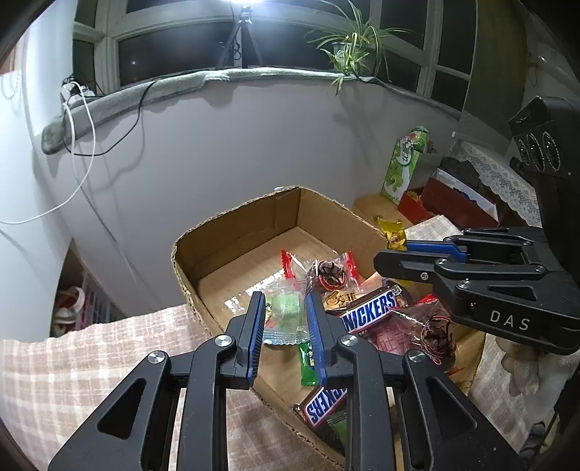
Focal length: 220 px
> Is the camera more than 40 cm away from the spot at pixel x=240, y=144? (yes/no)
yes
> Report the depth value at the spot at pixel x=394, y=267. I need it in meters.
0.127 m
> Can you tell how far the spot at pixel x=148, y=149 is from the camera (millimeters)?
395 mm
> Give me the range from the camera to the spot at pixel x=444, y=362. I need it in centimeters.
9.8 cm
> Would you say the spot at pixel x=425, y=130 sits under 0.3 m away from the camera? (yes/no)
no
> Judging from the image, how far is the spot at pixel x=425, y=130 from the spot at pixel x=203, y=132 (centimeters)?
72.7 cm
